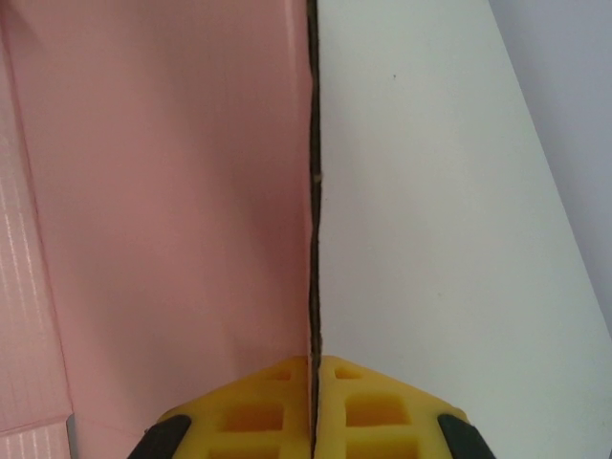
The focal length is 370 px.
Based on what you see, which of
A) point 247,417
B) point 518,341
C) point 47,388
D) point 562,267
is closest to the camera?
point 247,417

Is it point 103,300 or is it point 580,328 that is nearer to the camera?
point 103,300

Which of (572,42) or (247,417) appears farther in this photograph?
(572,42)

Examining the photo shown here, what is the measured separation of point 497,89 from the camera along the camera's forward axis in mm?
341

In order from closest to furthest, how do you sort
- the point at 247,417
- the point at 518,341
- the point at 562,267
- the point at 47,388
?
the point at 247,417
the point at 47,388
the point at 518,341
the point at 562,267

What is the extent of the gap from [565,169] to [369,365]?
13.47 inches

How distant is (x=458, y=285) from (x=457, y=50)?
194 mm

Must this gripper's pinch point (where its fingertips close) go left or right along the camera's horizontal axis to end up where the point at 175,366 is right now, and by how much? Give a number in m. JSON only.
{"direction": "left", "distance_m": 0.061}

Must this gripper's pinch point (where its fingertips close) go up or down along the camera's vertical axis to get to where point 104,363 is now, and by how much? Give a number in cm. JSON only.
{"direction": "down", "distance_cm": 2.4}

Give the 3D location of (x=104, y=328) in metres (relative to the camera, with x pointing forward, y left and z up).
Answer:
(0.163, 0.089, -0.044)

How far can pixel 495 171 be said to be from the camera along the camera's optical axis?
0.33m

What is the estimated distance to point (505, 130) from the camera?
13.52 inches

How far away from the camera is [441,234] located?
0.916 feet

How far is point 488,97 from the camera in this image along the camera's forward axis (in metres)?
0.33

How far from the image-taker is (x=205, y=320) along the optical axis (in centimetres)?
17.4

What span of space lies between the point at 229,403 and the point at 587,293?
1.584ft

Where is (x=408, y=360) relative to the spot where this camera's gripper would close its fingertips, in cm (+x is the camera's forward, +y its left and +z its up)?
(15.7, -6.7, -5.3)

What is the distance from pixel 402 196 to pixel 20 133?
213mm

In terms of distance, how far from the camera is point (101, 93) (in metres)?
0.16

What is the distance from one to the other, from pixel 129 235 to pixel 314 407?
0.433ft

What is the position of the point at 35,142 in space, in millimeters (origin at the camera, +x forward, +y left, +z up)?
(153, 113, 36)

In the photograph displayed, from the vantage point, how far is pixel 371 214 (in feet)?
0.79

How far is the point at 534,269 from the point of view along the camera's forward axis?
1.161 ft

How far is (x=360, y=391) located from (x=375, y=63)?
0.767 feet

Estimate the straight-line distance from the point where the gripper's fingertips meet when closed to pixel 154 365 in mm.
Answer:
106

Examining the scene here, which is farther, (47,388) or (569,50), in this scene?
(569,50)

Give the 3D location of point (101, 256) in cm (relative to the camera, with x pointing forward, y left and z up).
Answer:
(16.3, 9.0, -1.2)
